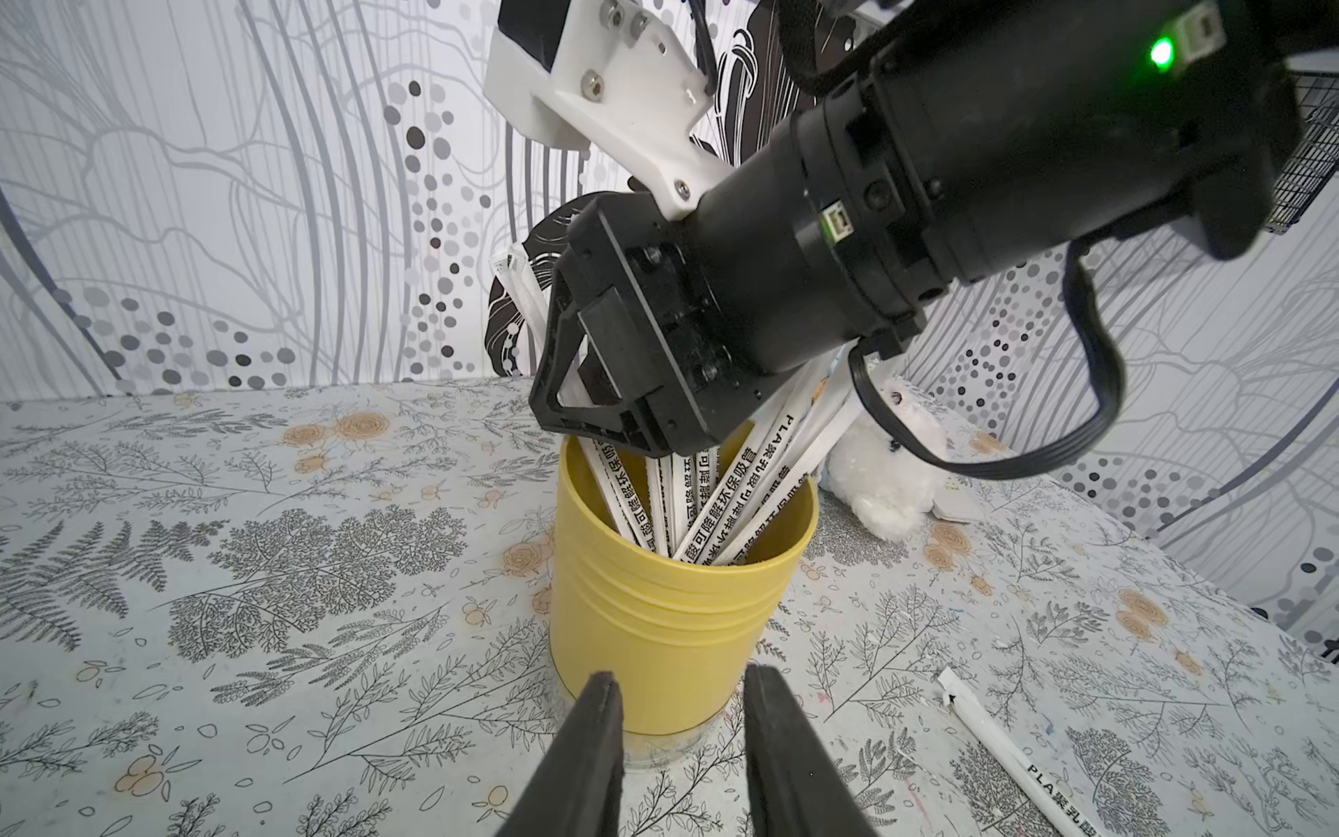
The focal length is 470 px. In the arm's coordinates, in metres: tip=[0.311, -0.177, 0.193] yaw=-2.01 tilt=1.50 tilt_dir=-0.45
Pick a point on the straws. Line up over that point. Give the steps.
Straws: at (717, 492)
Spot straight below the gripper: below the picture
Offset right in the picture ≈ 0.031 m
Offset up in the picture ≈ 0.125 m
Picture right, in the arm's axes = (cos(yaw), sin(yaw)) = (cos(-2.01), sin(-2.01)) = (-0.425, -0.905)
Picture up, in the arm's axes = (-sin(yaw), cos(yaw)) = (0.905, -0.425)
Move = offset right · picture right + offset up · picture up = 0.031 · (-0.425, -0.905) + 0.125 · (0.905, -0.425) = (0.100, -0.081) m
Target = tip + move = (0.311, -0.177) + (0.100, -0.081) = (0.411, -0.258) m
Distance to move = √(0.100² + (-0.081)²) = 0.129 m
Lined up to begin with (within 0.02 m)? 0.129 ≥ 0.02, so no
